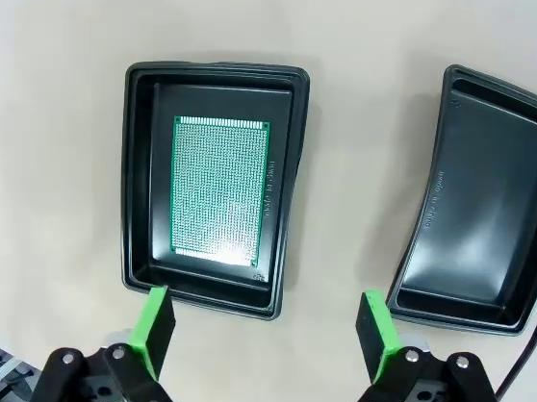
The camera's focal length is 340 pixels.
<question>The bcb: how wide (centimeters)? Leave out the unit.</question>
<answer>7.9</answer>
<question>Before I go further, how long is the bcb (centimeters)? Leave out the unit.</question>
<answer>11.9</answer>
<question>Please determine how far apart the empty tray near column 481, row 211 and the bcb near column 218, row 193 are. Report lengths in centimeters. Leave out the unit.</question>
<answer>21.7</answer>
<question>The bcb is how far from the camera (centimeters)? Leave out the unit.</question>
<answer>27.9</answer>
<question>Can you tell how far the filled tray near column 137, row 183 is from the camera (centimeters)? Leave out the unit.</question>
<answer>27.1</answer>
